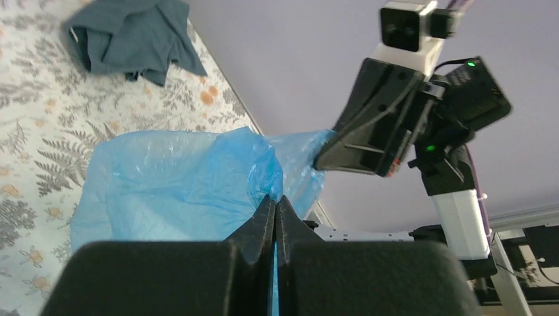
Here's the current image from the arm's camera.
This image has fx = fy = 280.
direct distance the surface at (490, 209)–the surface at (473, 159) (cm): 15
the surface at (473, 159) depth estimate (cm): 68
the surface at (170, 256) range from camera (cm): 3
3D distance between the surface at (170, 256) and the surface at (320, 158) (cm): 20
